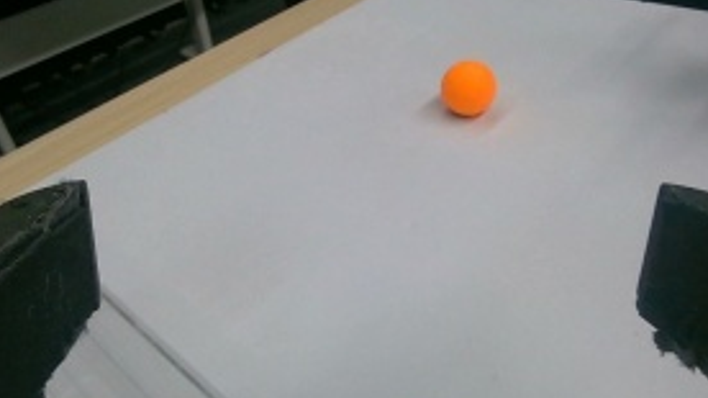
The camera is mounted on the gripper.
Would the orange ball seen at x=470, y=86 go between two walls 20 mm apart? No.
